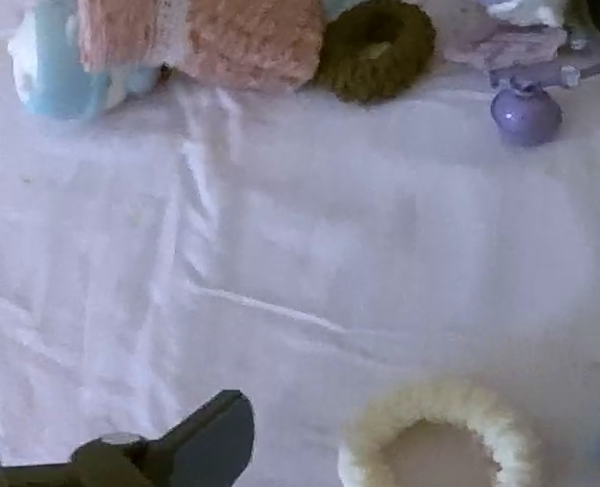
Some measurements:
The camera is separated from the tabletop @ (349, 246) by 19.5 centimeters.
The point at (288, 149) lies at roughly 21.7 centimeters from the camera.
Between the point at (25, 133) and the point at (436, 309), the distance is 16.9 centimeters.
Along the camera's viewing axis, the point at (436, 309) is 17.9 centimeters out.
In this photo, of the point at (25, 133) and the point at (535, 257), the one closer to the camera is the point at (535, 257).
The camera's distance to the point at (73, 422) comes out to 18.5 centimeters.
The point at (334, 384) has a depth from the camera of 17.5 centimeters.
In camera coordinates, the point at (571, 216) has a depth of 18.4 centimeters.
